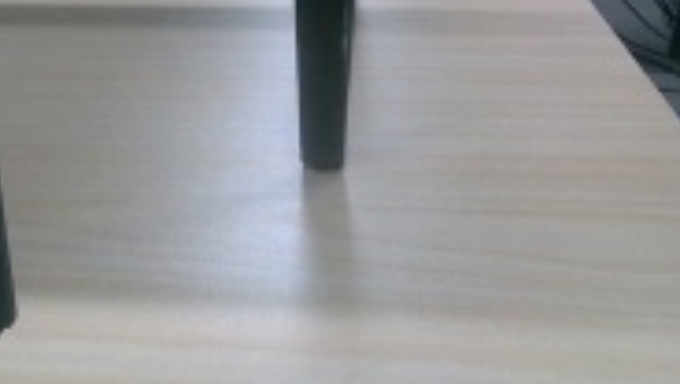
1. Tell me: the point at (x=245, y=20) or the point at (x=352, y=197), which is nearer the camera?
the point at (x=352, y=197)
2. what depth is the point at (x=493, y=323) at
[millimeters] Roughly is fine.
182 millimeters
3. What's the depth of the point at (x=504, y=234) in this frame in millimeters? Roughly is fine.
213 millimeters
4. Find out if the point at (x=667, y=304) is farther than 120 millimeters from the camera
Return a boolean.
true
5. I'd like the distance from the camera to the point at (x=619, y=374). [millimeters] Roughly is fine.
169 millimeters
